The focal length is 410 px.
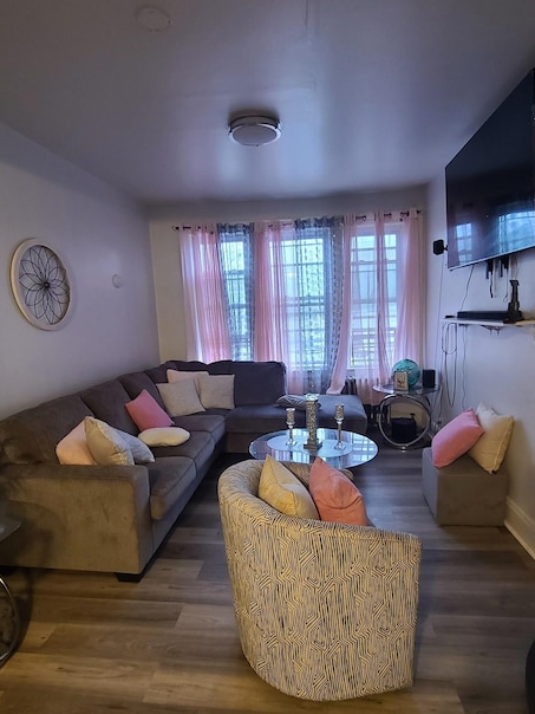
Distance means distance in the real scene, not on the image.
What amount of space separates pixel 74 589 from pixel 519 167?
3.17m

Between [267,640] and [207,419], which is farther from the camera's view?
[207,419]

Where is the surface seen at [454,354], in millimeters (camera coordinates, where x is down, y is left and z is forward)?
(-18, -1697, 3632)

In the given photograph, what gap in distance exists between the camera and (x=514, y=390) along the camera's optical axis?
7.98 feet

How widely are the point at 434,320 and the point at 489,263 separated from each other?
1417 millimetres

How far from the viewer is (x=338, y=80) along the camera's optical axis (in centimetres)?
218

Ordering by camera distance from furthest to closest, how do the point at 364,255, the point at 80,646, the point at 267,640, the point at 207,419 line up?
the point at 364,255
the point at 207,419
the point at 80,646
the point at 267,640

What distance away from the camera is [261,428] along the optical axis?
12.2 ft

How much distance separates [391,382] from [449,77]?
9.06ft

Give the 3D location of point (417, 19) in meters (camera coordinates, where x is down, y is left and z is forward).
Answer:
(-1.38, -0.62, 1.72)

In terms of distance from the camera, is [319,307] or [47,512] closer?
[47,512]

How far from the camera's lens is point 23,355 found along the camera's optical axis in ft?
8.70

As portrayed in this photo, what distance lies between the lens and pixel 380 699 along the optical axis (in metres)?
1.42

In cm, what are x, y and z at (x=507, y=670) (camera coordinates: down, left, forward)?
(122, -93, 149)

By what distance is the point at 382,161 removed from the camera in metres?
3.44

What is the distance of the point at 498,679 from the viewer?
4.79ft

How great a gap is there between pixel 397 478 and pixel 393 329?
6.05 feet

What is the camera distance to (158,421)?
3289 millimetres

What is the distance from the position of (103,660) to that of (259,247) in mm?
3827

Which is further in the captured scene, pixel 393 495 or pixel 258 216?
pixel 258 216

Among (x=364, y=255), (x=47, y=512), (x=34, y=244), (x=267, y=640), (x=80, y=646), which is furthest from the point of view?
(x=364, y=255)

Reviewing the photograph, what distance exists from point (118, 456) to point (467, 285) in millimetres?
2829

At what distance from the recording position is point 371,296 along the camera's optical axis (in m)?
4.49
